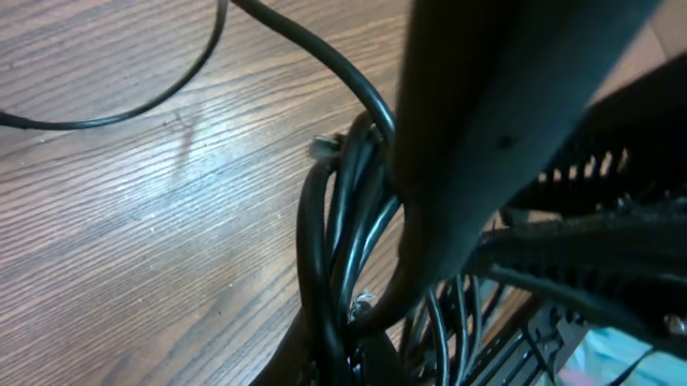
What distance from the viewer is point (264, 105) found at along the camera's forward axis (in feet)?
1.03

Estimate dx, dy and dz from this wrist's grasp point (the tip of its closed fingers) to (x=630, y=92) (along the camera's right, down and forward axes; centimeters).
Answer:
(8.2, -6.2, 0.2)

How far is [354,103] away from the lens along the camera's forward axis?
35.6 centimetres

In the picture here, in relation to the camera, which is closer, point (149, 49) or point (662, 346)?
point (662, 346)

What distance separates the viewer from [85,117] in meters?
0.26

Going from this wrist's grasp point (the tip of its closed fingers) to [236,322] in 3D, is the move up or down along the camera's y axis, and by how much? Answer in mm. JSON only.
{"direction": "down", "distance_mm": 69}

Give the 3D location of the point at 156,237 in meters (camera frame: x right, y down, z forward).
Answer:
(-0.142, 0.033, 0.262)

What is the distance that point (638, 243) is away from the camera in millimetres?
78

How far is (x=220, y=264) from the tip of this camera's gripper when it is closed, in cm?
20.9

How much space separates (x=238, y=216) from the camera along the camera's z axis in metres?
0.29

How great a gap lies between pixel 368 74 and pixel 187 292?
0.27 metres

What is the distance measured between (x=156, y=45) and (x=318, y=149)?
0.16 m

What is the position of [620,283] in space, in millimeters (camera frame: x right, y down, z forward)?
(83, 27, 104)

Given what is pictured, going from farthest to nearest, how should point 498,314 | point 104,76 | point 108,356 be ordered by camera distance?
1. point 498,314
2. point 104,76
3. point 108,356

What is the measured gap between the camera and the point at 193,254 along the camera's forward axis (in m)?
0.27

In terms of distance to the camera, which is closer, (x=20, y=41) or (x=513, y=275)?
(x=513, y=275)

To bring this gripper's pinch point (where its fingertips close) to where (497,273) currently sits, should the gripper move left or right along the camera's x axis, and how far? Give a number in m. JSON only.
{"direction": "right", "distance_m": 0.050}

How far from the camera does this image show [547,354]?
0.38 m

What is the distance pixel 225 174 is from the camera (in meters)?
0.29

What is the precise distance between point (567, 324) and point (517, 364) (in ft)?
0.27

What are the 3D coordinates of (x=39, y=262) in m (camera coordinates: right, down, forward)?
(-0.204, 0.046, 0.231)

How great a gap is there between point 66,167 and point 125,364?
0.14 metres

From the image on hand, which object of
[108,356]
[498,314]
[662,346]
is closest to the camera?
[662,346]

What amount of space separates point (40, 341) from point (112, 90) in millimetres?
181

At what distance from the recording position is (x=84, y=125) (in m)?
0.25

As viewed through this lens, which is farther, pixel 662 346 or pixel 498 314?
pixel 498 314

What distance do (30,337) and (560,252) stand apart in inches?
11.86
